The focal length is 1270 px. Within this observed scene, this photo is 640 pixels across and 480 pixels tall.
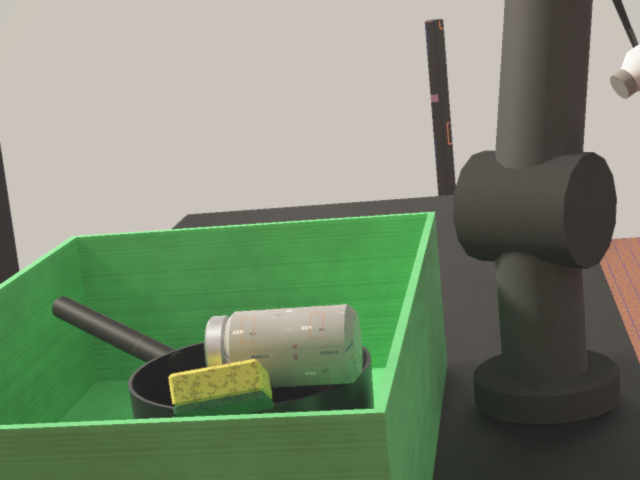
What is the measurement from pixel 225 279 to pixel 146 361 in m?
0.27

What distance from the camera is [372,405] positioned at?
1032 millimetres

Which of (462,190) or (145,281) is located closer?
(462,190)

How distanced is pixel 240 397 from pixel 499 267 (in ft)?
1.38

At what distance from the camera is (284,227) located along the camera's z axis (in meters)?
1.36

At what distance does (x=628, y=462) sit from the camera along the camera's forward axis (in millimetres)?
1080

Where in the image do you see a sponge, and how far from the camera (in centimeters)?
[221,390], 85.5 centimeters

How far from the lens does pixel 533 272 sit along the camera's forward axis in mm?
1174

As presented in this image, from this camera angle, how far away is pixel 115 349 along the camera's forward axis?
141.6cm

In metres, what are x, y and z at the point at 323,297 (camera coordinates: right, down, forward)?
(0.004, 0.062, 1.370)

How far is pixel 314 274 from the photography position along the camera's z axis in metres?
1.36

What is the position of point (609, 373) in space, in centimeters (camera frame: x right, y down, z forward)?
(27.3, 12.6, 120.0)

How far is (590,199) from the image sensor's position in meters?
1.16

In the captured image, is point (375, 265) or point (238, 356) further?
point (375, 265)

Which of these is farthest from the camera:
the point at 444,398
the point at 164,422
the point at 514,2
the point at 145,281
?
the point at 145,281

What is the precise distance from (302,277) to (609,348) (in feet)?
1.13

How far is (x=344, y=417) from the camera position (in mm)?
764

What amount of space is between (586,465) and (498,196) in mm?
254
